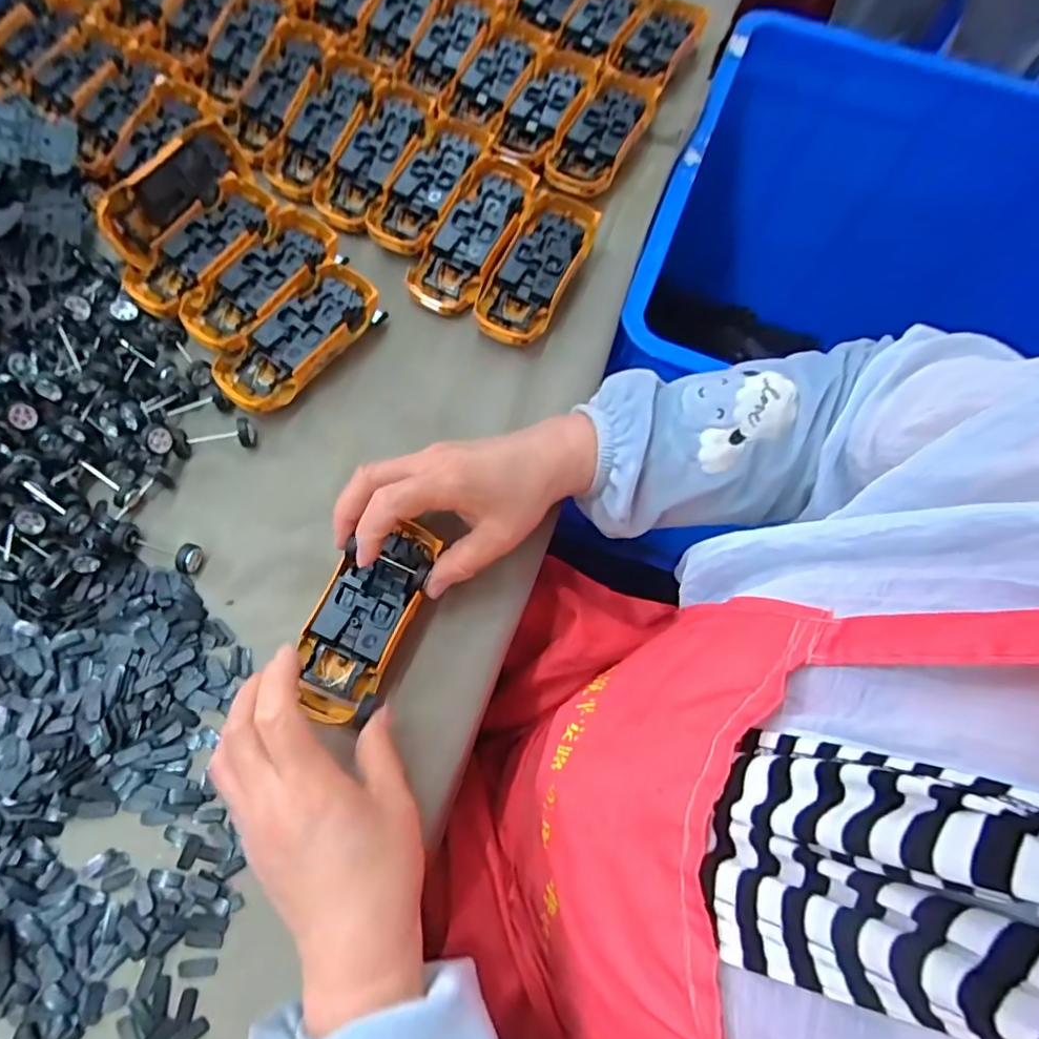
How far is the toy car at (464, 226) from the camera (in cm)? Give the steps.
Opposite edges: (513, 164), (429, 311)
Real size: about 13.2 cm
Size in the image = sqrt((513 - 429)^2 + (311 - 164)^2) = 169 px
Focal length: about 600 px
Distance = focal length * real size / size in the image = 600 * 13.2 / 169 = 46.9 cm
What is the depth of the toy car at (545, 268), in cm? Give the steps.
Opposite edges: (573, 198), (495, 340)
Real size: about 12.7 cm
Size in the image = sqrt((573 - 495)^2 + (340 - 198)^2) = 162 px
Distance = focal length * real size / size in the image = 600 * 12.7 / 162 = 47.0 cm
